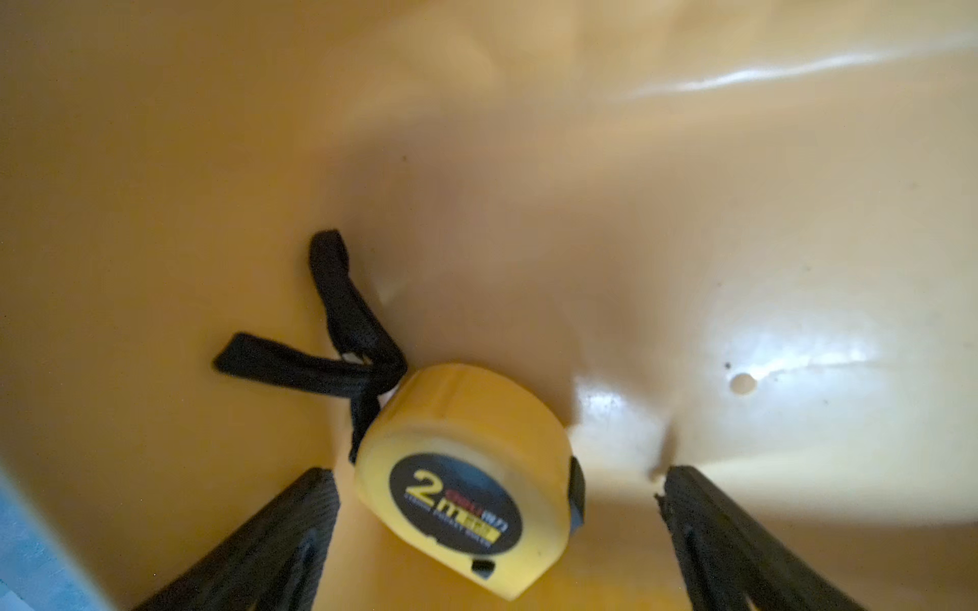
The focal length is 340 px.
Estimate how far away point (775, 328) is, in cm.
8.2
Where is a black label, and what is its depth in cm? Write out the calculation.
Location: (450, 499)
Edge pixels: (396, 464), (514, 544)
Size in pixels = sqrt((514 - 396)^2 + (544 - 464)^2) = 143 px
Real size: about 3.8 cm
Distance = focal length * real size / size in pixels = 340 * 3.8 / 143 = 9.0 cm
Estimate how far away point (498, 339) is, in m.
0.10
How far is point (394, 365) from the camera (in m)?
0.10
